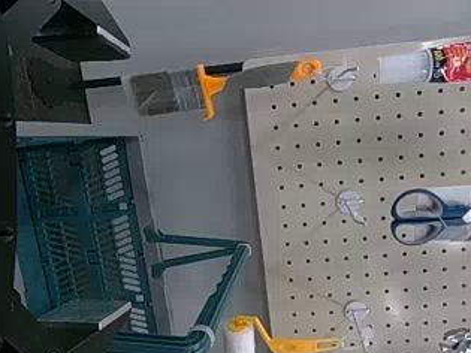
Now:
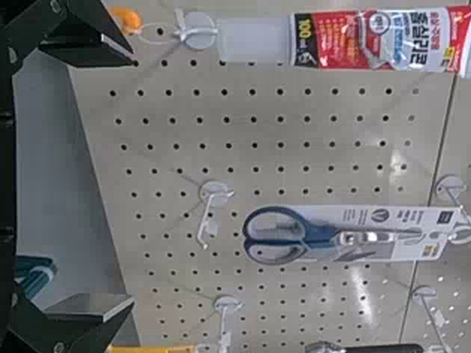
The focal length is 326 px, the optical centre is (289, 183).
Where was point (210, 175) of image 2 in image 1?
[345, 186]
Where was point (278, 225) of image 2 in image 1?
[418, 207]
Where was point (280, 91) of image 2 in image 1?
[399, 116]
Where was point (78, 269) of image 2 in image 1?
hidden
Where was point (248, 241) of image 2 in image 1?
[396, 221]
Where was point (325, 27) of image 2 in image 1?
[452, 52]
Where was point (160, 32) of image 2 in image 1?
[313, 81]
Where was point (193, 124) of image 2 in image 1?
[333, 146]
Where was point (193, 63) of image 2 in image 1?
[335, 101]
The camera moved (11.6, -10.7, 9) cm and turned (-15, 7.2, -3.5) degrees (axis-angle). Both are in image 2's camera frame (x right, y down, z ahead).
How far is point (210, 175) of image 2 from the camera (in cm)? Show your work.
Same point in image 1: (345, 186)
Lens distortion: small
Without the rotation = (345, 186) rotated by (15, -7.2, 3.5) degrees = (307, 102)
Parallax in x = 307 − 210 = 97 px
Pixels from centre = 307 − 289 = 18 px
Depth = (focal length × move right − pixels from centre × move ahead) ÷ parallax = (326 × 11.6 − 18 × 9) ÷ 97 = (3781.6 − 162) ÷ 97 = 3619.6 ÷ 97 = 37.3 cm
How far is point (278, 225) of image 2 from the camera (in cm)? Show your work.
Same point in image 1: (418, 207)
Lens distortion: small
Without the rotation = (418, 207) rotated by (15, -7.2, 3.5) degrees = (375, 128)
Parallax in x = 375 − 278 = 97 px
Pixels from centre = 375 − 289 = 86 px
Depth = (focal length × move right − pixels from centre × move ahead) ÷ parallax = (326 × 11.6 − 86 × 9) ÷ 97 = (3781.6 − 774) ÷ 97 = 3007.6 ÷ 97 = 31.0 cm
